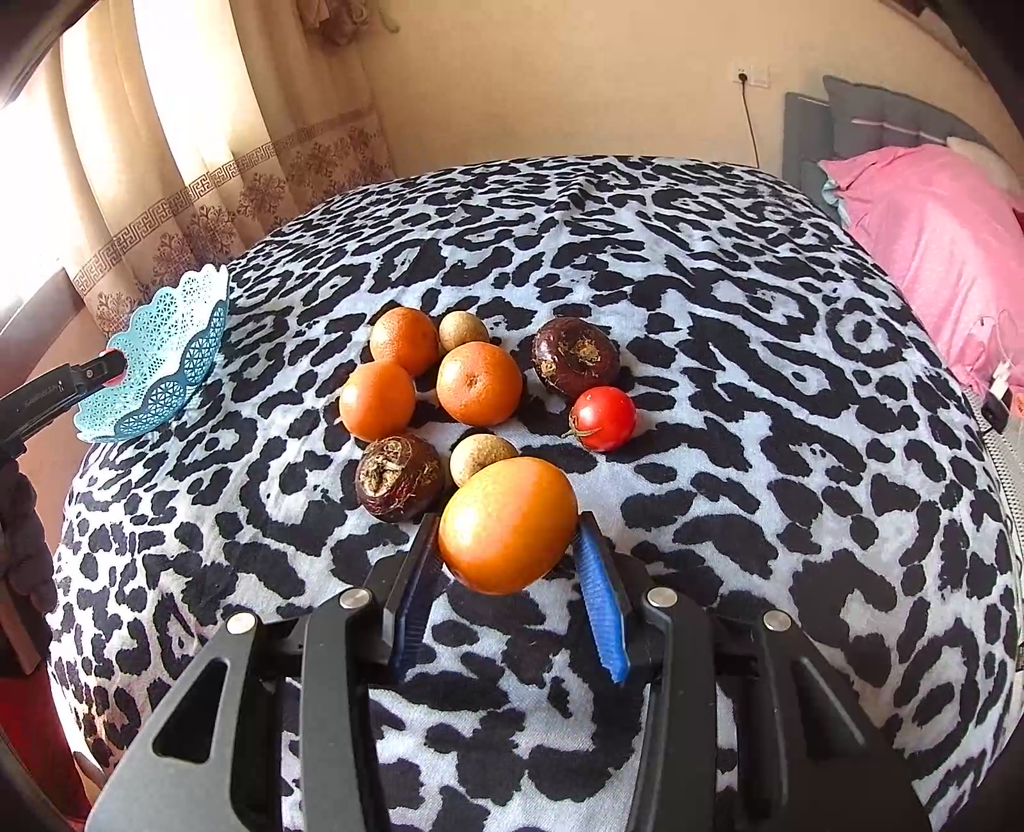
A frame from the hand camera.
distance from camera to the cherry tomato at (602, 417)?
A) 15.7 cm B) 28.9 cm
A

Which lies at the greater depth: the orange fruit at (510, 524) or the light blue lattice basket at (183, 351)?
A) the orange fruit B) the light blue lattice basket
B

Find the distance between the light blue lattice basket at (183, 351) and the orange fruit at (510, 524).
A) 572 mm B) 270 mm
B

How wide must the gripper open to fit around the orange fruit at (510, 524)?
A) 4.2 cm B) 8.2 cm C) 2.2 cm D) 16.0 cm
A

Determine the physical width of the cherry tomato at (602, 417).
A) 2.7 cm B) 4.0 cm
A

